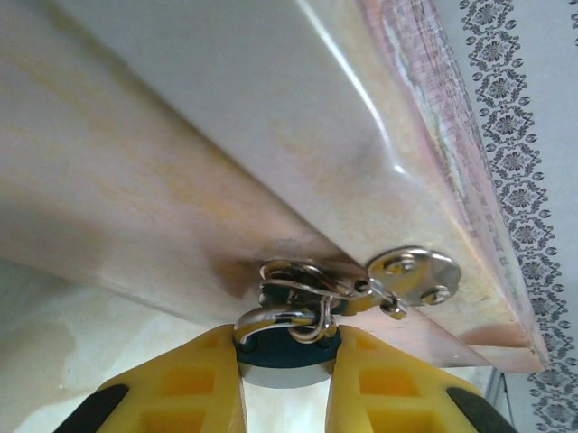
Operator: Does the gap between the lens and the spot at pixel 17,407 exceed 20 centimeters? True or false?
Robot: False
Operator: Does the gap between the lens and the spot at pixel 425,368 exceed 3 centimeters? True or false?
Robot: True
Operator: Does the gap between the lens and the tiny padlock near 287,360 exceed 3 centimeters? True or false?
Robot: True
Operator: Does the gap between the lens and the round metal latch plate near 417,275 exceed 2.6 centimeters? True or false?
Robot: True
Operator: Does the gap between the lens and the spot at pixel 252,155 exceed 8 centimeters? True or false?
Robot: False
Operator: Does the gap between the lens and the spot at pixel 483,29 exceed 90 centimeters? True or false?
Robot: False
